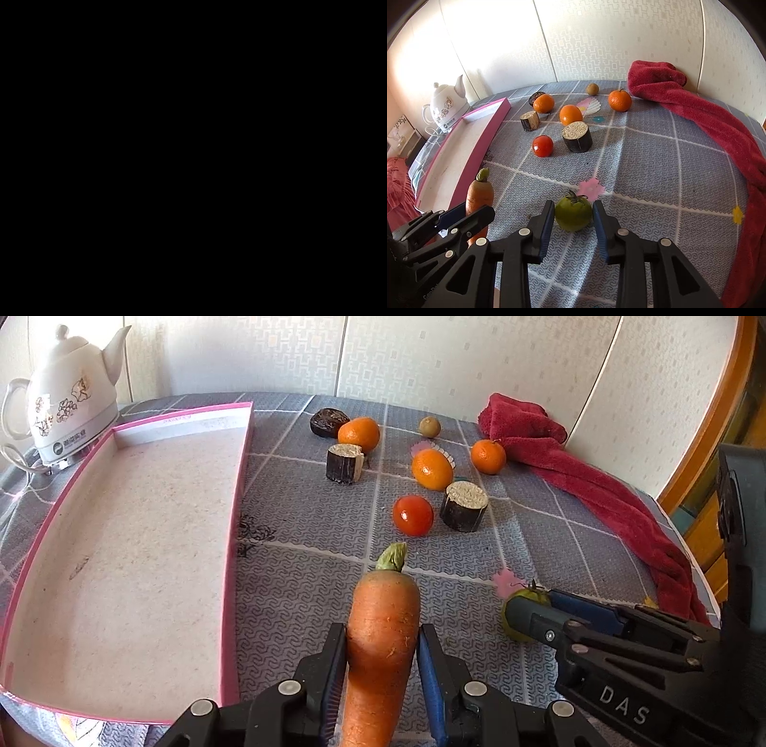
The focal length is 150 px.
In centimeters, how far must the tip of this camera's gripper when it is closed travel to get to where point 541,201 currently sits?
4.5

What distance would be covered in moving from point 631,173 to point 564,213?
3.42 inches

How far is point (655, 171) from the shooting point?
0.487 feet

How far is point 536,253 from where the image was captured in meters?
0.07

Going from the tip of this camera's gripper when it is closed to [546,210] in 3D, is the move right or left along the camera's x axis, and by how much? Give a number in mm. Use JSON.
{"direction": "left", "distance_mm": 21}

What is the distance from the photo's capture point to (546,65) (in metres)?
0.33

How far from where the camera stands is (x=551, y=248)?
0.404 ft

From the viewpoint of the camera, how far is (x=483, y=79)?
402mm

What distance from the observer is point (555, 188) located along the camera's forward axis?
16.3 centimetres

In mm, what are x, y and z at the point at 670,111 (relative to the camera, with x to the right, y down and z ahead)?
(174, -97, 204)

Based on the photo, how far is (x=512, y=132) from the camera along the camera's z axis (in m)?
0.25

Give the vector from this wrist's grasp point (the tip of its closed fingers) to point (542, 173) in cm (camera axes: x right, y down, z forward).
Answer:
(-4.0, -2.7, 5.0)

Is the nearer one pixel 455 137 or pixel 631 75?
pixel 631 75

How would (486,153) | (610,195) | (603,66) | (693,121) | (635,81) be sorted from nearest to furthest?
(610,195), (693,121), (635,81), (486,153), (603,66)

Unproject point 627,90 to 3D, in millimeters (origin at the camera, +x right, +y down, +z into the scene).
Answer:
(114, -158, 264)

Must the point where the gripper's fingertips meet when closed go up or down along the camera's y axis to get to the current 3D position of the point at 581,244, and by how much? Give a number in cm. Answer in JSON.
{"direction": "down", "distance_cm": 3.7}

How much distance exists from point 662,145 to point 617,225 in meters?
0.14

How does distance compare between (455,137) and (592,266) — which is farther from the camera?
(455,137)

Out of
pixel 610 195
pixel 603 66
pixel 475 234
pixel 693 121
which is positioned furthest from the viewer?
pixel 603 66

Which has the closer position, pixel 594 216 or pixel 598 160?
pixel 594 216

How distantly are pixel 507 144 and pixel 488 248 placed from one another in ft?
0.66

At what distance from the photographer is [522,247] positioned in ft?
0.22

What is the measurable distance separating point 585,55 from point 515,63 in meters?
0.21

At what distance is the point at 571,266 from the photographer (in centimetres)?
11.0

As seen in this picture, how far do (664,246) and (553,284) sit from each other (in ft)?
0.34

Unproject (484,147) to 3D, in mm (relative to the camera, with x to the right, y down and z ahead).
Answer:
(-160, -32, 225)

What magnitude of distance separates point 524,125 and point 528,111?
75mm
